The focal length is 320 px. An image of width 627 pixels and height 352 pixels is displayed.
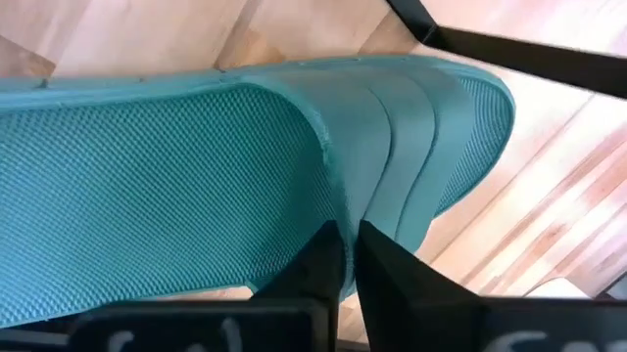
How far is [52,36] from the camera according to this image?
0.113 m

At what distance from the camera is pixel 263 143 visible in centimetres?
13.5

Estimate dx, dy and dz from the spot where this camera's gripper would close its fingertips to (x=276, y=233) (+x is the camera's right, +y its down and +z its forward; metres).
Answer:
(-0.029, 0.007, 0.043)

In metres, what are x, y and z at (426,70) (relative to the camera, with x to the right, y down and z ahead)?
(0.052, -0.051, 0.150)

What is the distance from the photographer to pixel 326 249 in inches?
3.18

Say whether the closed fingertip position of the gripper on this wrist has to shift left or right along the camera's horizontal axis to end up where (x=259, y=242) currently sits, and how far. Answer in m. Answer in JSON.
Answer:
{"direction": "left", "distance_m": 0.038}

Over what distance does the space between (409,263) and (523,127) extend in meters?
0.201

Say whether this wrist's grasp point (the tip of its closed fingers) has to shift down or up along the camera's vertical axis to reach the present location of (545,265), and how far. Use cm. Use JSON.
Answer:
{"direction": "down", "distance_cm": 7.3}

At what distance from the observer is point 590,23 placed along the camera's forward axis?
19.5 cm

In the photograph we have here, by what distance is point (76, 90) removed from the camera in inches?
4.41

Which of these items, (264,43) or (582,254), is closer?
(264,43)

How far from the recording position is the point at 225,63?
137 mm

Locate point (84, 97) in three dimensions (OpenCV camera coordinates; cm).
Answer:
(-8.2, -2.9, 11.2)

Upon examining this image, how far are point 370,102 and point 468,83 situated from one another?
0.243ft

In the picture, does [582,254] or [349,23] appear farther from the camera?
[582,254]

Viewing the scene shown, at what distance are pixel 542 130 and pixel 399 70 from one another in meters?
0.153

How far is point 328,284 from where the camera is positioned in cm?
6.4

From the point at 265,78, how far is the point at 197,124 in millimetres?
33

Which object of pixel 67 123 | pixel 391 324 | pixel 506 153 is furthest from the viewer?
pixel 506 153

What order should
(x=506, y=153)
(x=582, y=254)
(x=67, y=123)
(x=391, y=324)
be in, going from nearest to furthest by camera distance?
1. (x=391, y=324)
2. (x=67, y=123)
3. (x=506, y=153)
4. (x=582, y=254)

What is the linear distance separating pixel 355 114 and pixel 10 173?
0.417ft

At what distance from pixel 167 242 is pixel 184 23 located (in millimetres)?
94

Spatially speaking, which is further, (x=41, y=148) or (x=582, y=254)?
(x=582, y=254)

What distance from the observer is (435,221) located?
9.37 inches

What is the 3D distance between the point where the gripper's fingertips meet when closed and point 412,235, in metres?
0.069

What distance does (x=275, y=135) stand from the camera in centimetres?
13.4

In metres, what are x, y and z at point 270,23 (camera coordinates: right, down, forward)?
(-0.019, -0.067, 0.135)
